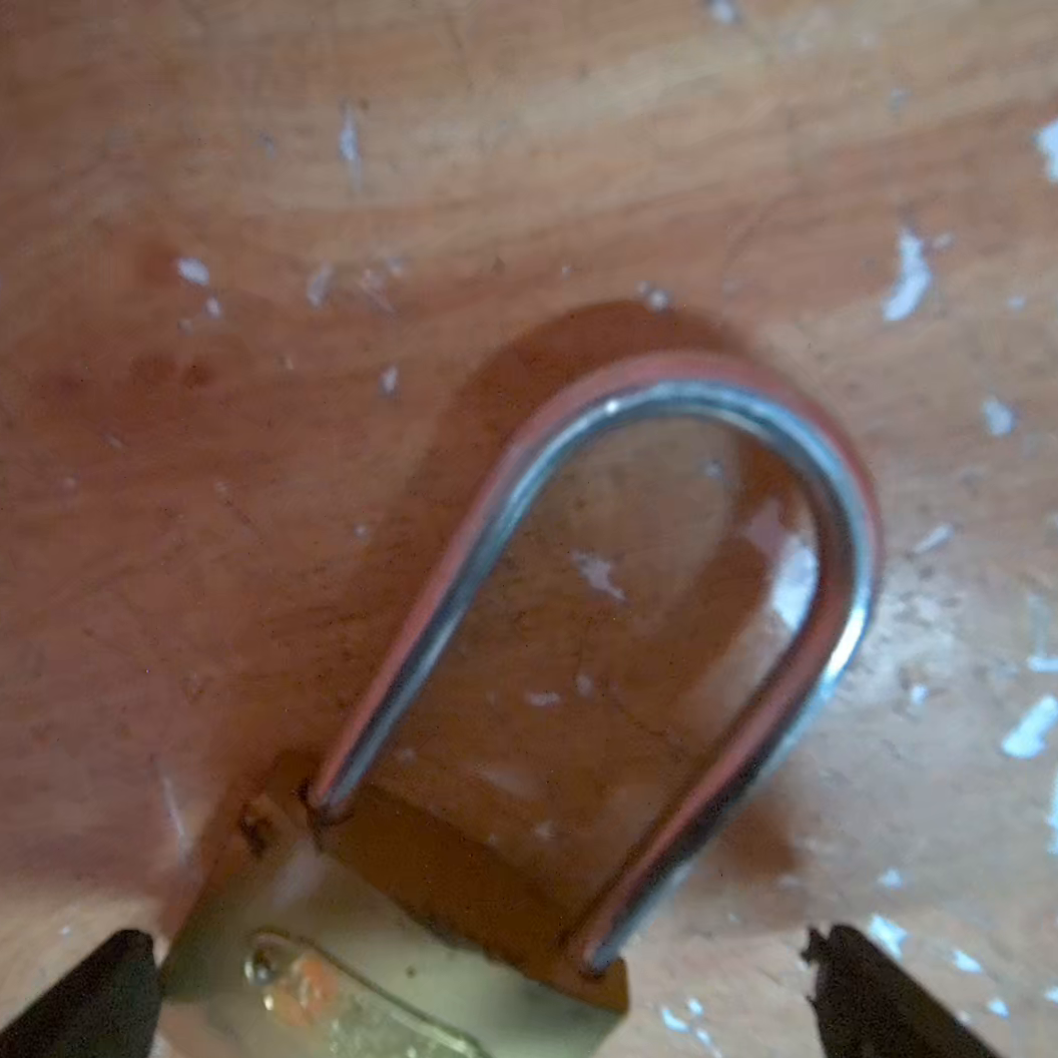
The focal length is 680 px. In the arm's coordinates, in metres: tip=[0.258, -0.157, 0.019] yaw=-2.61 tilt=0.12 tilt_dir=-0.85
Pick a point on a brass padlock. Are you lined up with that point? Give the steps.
Brass padlock: pixel (389, 995)
Where the gripper would land: (476, 968)
Error right in the picture: about -0.012 m
Error up in the picture: about 0.002 m
Picture right, in the arm's axes = (cos(yaw), sin(yaw)) = (cos(-2.61), sin(-2.61)) = (-0.862, -0.507)
Picture up, in the arm's axes = (-sin(yaw), cos(yaw)) = (0.507, -0.862)
Move = error right * picture right + error up * picture up = -0.012 * (-0.862, -0.507) + 0.002 * (0.507, -0.862) = (0.011, 0.004) m
Goal = tip + move = (0.258, -0.157) + (0.011, 0.004) = (0.269, -0.153) m
Distance to move = sqrt(0.011^2 + 0.004^2) = 0.012 m
Lined up (within 0.02 m)? 0.012 < 0.02, so yes
